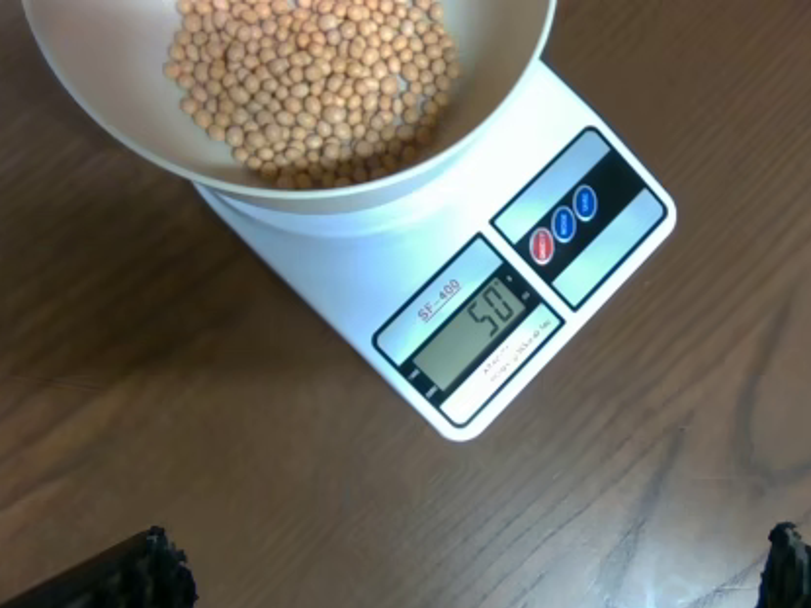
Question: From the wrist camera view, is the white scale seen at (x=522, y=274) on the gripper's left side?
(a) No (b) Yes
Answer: (a) No

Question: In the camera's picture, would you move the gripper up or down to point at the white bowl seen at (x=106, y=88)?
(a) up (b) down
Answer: (a) up

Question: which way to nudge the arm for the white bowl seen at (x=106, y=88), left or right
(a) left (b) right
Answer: (a) left

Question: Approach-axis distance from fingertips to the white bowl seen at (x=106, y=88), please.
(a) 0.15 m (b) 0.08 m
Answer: (a) 0.15 m

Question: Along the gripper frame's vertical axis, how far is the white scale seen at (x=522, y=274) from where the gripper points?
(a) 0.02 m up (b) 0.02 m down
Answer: (b) 0.02 m down

